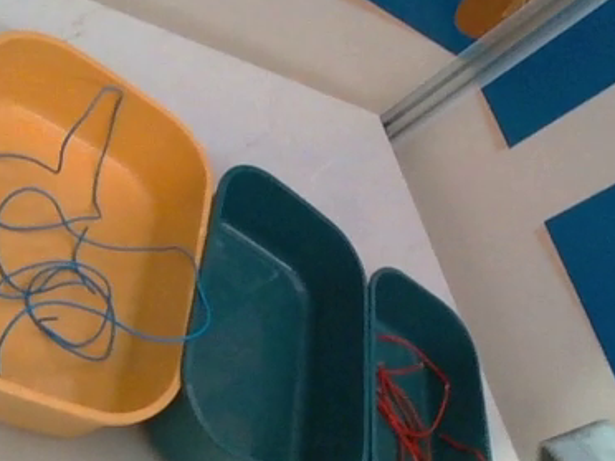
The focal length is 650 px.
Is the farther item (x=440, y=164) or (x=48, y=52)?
(x=440, y=164)

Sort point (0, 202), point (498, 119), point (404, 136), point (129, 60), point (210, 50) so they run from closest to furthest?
point (0, 202) < point (129, 60) < point (210, 50) < point (498, 119) < point (404, 136)

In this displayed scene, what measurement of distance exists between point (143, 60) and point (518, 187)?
494 millimetres

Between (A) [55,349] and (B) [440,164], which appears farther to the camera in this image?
(B) [440,164]

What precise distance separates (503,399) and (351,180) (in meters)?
0.350

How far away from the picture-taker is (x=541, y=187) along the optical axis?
821 mm

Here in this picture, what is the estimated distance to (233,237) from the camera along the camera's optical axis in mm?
559

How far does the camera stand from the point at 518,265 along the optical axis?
0.830 meters

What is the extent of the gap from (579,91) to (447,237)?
9.95 inches

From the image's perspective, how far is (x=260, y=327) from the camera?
0.531 m

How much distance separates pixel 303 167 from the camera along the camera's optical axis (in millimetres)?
708

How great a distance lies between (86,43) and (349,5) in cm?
29.5

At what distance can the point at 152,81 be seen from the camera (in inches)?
23.42

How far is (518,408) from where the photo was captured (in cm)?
80.9

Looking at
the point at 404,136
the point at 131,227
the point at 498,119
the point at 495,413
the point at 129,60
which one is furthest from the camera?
the point at 404,136

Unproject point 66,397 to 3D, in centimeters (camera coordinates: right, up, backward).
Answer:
(-14.1, -9.8, -38.5)

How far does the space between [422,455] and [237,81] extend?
1.377 feet

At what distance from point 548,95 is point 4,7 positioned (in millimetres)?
619

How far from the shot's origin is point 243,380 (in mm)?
489

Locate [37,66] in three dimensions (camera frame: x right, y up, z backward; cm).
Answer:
(-17.5, 10.6, -44.3)

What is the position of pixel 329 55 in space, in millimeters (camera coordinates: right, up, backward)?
(28, 206, -787)

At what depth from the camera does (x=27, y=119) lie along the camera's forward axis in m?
0.466

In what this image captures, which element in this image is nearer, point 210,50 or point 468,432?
point 468,432
